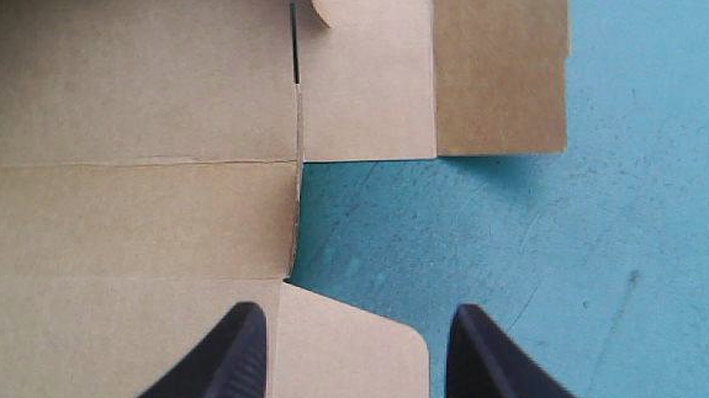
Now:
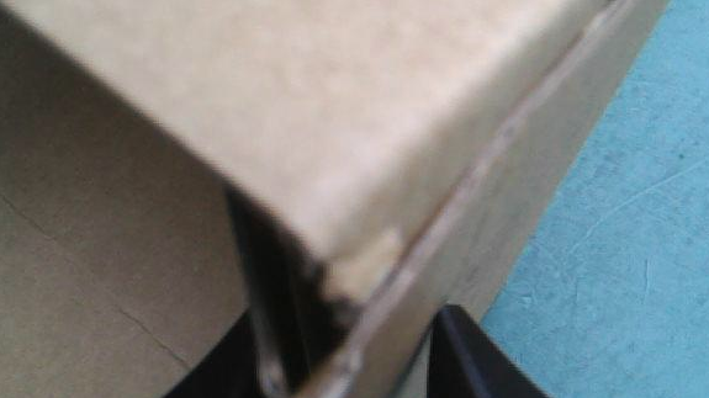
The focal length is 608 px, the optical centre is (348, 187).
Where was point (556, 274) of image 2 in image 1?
[441, 248]
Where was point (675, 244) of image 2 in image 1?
[500, 215]
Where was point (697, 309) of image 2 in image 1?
[517, 247]
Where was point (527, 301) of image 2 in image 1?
[429, 268]
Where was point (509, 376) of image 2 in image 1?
on the gripper
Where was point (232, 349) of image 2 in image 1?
on the gripper
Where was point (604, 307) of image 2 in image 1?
[470, 259]
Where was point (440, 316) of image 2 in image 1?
on the gripper
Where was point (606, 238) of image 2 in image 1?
[463, 221]
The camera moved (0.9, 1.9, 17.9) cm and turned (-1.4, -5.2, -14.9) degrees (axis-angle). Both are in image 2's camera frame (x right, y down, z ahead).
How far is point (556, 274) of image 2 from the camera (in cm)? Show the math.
Match in image 1: (441, 248)
Lens distortion: small
Corrected for the turn = (441, 248) rotated by (1.4, 5.2, 14.9) degrees = (480, 263)
Disparity in x = 480 − 556 = -76 px
Pixels from centre = 480 − 348 = 132 px
Depth = (focal length × move right − pixels from centre × move ahead) / disparity = (608 × 0.9 − 132 × 17.9) / (-76) = (547.2 − 2362.8) / (-76) = -1815.6 / (-76) = 23.9 cm
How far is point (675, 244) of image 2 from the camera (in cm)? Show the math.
Match in image 1: (500, 215)
Lens distortion: small
Corrected for the turn = (500, 215) rotated by (1.4, 5.2, 14.9) degrees = (548, 247)
Disparity in x = 548 − 675 = -127 px
Pixels from centre = 548 − 348 = 200 px
Depth = (focal length × move right − pixels from centre × move ahead) / disparity = (608 × 0.9 − 200 × 17.9) / (-127) = (547.2 − 3580) / (-127) = -3032.8 / (-127) = 23.9 cm
